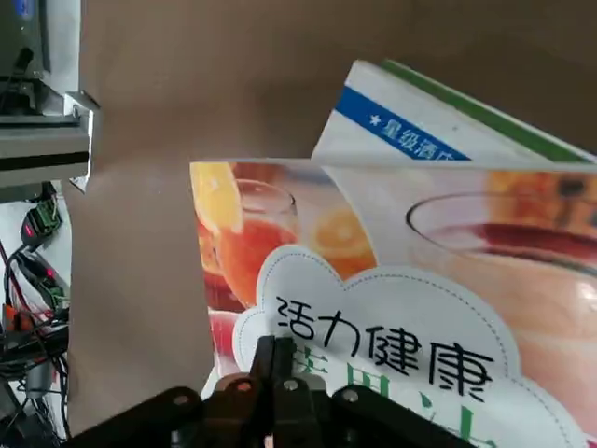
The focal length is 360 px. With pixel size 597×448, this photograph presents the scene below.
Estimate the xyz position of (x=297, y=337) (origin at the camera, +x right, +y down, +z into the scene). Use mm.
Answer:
(-1, 45, 145)

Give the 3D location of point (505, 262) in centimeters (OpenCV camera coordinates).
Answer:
(5.7, 1.0, 10.0)

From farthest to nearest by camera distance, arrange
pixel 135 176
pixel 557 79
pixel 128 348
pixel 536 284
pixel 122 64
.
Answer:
pixel 128 348 > pixel 135 176 > pixel 122 64 > pixel 557 79 > pixel 536 284

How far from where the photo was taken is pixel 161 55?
23.0 centimetres

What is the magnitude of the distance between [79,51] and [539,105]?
314 millimetres

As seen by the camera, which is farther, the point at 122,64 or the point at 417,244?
the point at 122,64

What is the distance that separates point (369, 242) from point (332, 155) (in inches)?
1.40

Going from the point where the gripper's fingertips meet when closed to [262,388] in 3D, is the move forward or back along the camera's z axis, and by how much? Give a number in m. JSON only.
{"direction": "back", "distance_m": 0.043}

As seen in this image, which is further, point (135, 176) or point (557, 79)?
point (135, 176)

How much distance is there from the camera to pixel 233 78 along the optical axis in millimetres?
204

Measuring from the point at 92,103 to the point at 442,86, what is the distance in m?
0.266

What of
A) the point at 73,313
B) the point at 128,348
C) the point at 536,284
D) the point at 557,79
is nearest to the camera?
the point at 536,284

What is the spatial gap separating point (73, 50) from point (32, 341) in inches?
14.17

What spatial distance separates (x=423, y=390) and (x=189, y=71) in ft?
0.692

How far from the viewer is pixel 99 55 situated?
10.50 inches

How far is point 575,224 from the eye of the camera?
9.0cm

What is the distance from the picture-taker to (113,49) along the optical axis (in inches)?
10.09

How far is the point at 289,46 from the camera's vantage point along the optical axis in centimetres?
18.0

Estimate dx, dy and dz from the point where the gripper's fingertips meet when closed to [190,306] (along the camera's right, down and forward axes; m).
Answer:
(-0.076, 0.008, 0.123)

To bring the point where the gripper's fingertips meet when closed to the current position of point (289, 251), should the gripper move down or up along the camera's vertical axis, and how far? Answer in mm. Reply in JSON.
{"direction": "up", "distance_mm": 45}

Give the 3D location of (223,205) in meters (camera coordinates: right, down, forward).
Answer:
(-0.030, -0.008, 0.141)

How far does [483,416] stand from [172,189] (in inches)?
8.80

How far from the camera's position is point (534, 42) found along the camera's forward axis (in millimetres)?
127

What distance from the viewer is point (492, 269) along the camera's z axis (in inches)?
4.03

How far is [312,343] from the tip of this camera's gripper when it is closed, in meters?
0.021

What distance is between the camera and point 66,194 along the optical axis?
1.101ft

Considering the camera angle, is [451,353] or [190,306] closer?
[451,353]
